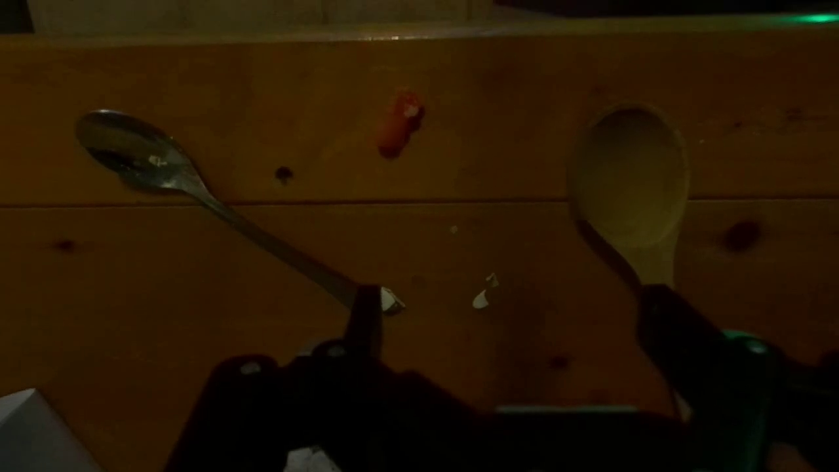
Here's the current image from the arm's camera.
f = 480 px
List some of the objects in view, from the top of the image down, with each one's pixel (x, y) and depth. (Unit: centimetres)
1. small orange object: [405, 113], 23.8 cm
2. metal spoon: [144, 157], 24.2 cm
3. wooden spoon: [628, 176], 23.9 cm

